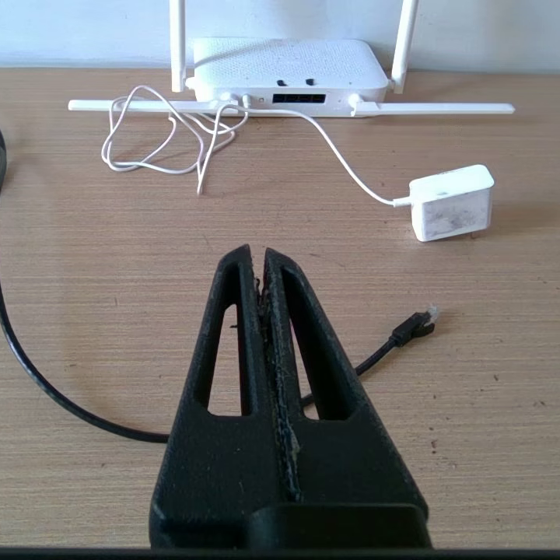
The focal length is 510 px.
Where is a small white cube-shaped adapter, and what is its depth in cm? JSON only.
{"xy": [449, 195], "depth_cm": 37.6}
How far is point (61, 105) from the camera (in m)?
0.544
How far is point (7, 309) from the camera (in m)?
0.369
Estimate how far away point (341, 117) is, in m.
0.529
